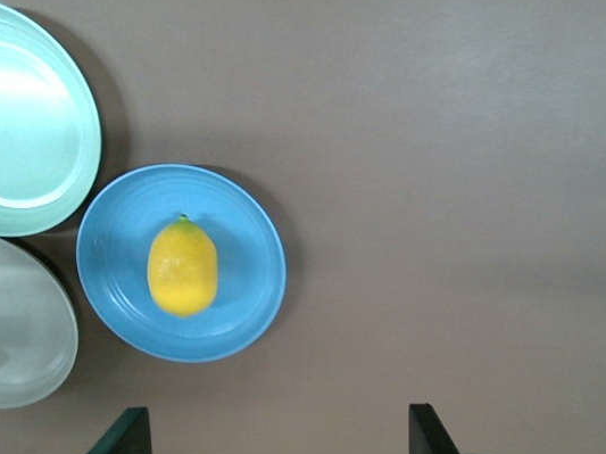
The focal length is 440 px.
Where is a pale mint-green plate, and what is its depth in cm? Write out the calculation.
Position in the image: (23, 138)
Opposite edges: (22, 15), (22, 234)
Apparent size = 234 - 15 = 219 px
Actual size: about 18.6 cm
Distance from the camera = focal length * actual size / apparent size = 440 * 18.6 / 219 = 37.4 cm
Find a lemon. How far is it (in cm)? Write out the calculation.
Position in the image: (182, 257)
Opposite edges: (182, 215), (182, 316)
Apparent size = 316 - 215 = 101 px
Actual size: about 8.9 cm
Distance from the camera = focal length * actual size / apparent size = 440 * 8.9 / 101 = 38.8 cm
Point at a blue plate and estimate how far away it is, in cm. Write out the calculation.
Position in the image: (143, 200)
Opposite edges: (86, 215), (277, 311)
Apparent size = sqrt((277 - 86)^2 + (311 - 215)^2) = 214 px
Actual size: about 19.5 cm
Distance from the camera = focal length * actual size / apparent size = 440 * 19.5 / 214 = 40.1 cm
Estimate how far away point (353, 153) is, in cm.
39.8
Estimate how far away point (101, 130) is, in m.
0.397
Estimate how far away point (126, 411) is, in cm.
14.3
